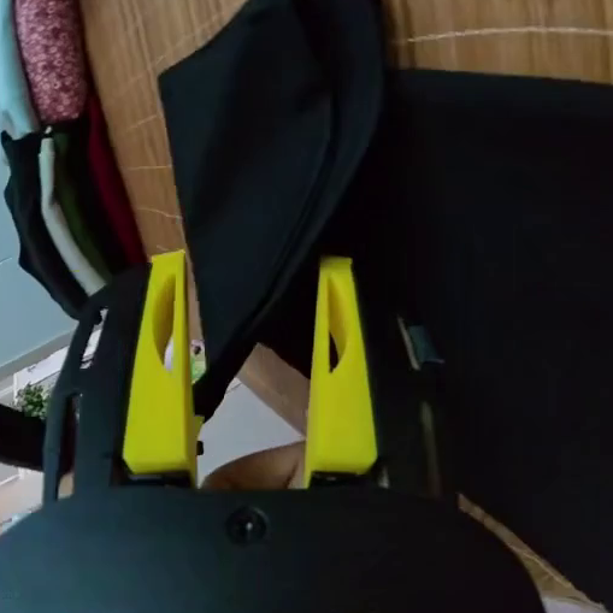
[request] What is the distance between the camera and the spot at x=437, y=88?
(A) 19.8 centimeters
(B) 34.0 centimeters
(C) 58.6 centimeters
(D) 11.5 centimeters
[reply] D
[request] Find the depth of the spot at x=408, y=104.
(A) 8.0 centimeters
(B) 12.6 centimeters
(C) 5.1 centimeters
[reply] B
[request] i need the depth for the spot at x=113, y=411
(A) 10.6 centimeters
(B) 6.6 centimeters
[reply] B
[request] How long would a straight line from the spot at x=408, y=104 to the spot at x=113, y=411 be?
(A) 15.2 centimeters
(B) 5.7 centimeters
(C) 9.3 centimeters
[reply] A
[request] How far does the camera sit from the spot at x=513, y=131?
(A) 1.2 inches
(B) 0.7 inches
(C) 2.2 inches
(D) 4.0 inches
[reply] D
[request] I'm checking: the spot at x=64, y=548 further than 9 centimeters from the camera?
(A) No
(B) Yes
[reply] A
